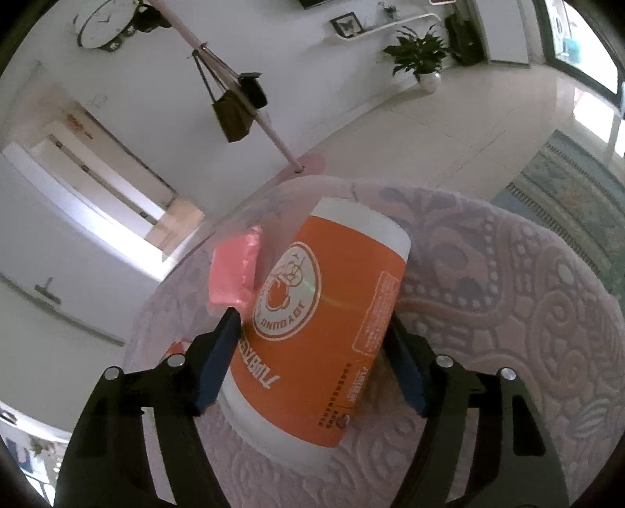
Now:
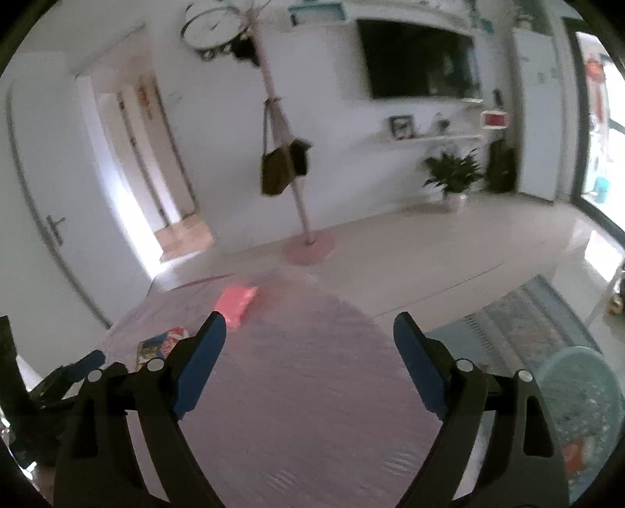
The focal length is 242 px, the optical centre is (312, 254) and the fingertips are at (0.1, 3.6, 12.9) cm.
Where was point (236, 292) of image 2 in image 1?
[233, 250]
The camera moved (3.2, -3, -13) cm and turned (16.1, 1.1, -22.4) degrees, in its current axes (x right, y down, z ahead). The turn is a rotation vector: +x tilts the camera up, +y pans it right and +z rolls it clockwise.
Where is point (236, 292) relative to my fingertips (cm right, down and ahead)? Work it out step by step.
In image 1: (233, 250)
Lens distortion: too large to triangulate
Depth ≈ 30.7 cm
Right of the camera ≈ -10.1 cm
Down from the camera ≈ 5.0 cm
From the fingertips = (right, down, depth) − fingertips = (-10.1, 5.0, 30.7) − (0.1, 3.6, 12.9) = (-10.2, 1.4, 17.8) cm
Between the fingers? no
